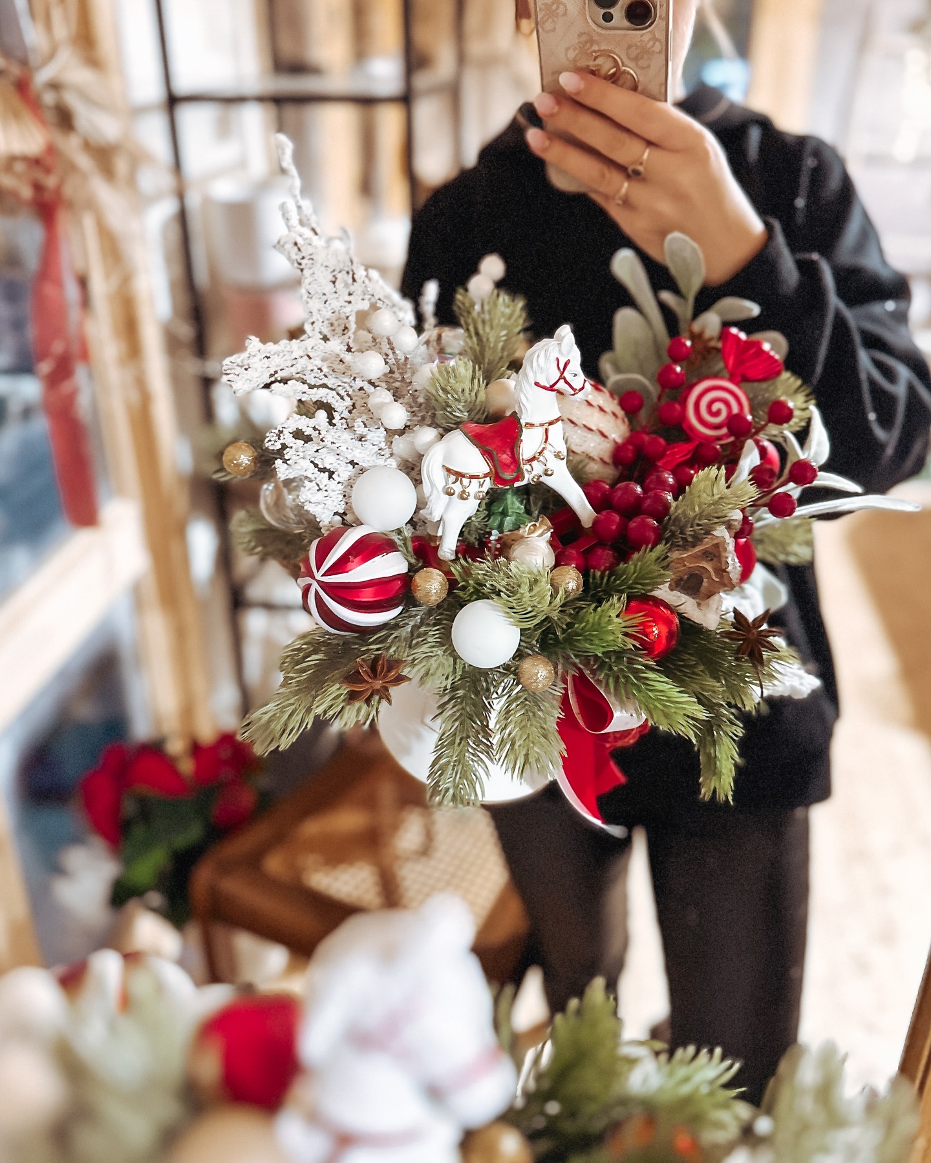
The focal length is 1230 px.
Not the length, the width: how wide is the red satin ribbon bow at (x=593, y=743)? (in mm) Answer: 50 mm wide.
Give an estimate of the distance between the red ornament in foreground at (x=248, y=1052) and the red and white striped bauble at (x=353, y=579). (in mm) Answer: Roughly 250 mm in a straight line.
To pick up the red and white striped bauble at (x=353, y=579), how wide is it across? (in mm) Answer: roughly 58 mm
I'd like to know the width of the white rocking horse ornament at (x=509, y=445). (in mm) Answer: Roughly 81 mm.
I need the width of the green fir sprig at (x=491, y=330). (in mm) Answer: Maybe 36 mm.
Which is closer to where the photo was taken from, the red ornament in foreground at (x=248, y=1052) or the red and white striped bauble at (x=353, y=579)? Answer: The red ornament in foreground is nearer.
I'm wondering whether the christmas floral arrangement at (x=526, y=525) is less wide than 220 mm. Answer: no
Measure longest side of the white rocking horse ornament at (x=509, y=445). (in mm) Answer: I'd say 126 mm.
